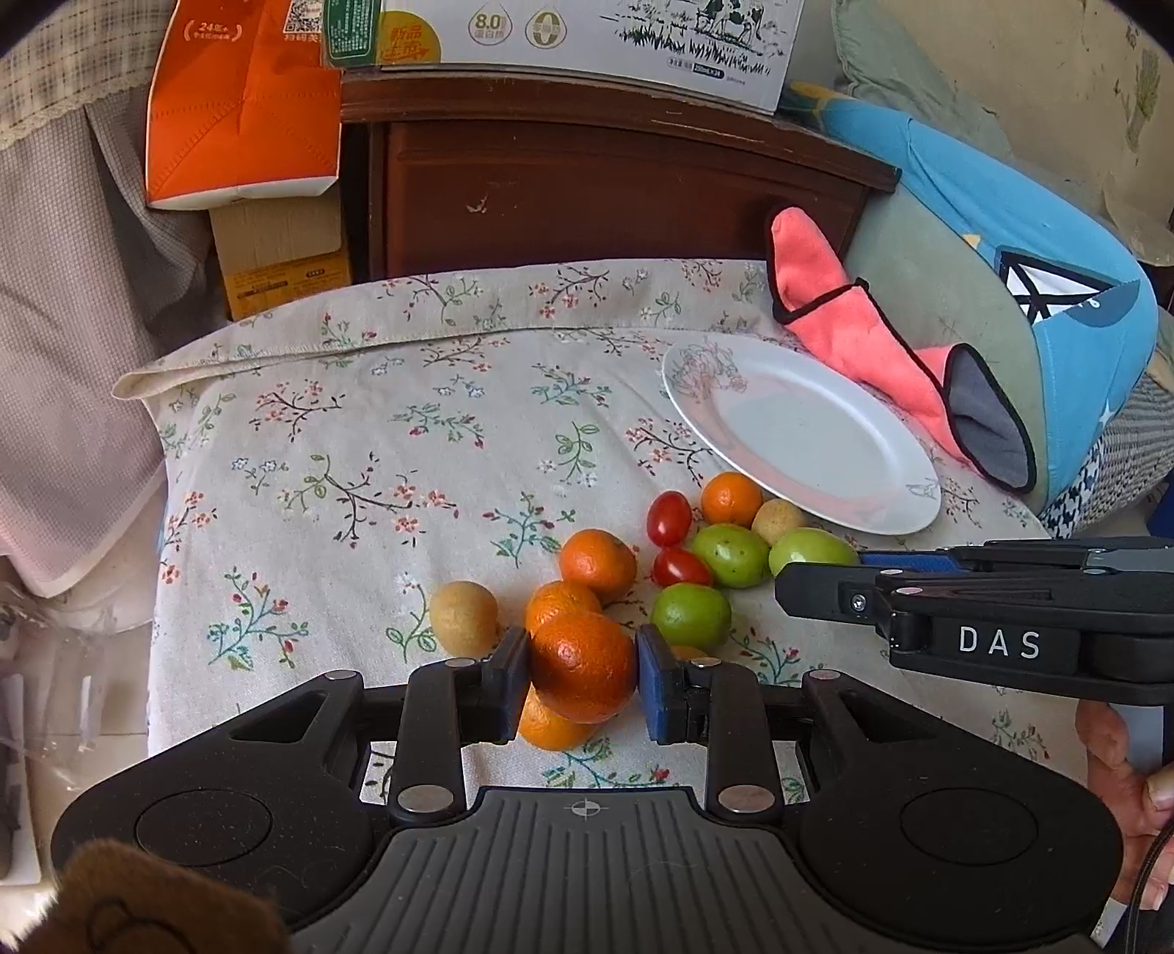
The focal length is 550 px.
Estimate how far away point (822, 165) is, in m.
0.38
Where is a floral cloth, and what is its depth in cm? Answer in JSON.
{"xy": [365, 448], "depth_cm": 26.6}
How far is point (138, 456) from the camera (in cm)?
38.3
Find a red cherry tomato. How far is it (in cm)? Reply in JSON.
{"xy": [670, 514], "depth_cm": 25.0}
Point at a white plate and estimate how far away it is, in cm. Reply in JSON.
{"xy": [800, 428], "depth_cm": 33.8}
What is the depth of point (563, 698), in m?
0.14
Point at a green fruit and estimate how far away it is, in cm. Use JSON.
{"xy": [731, 551], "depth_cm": 23.3}
